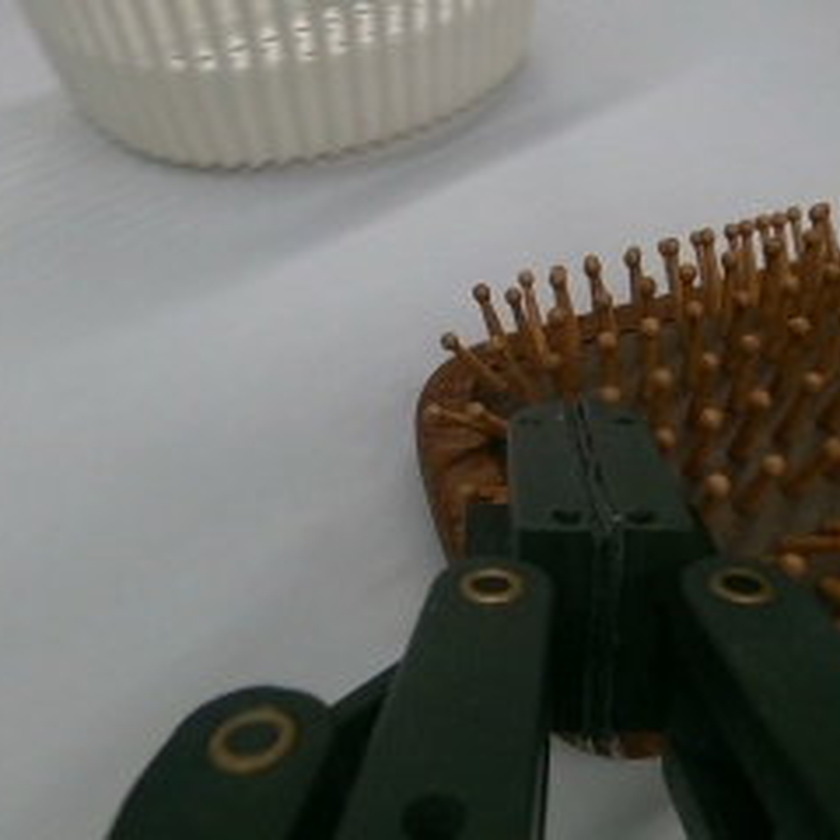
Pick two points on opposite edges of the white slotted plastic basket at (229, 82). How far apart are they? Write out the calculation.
Real span ~ 11.9 cm
Edge pixels: (64, 84), (495, 84)
Span in the image = 495 - 64 = 431 px
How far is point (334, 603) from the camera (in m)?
0.130
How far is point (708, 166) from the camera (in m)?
0.215
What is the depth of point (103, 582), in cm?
13.2
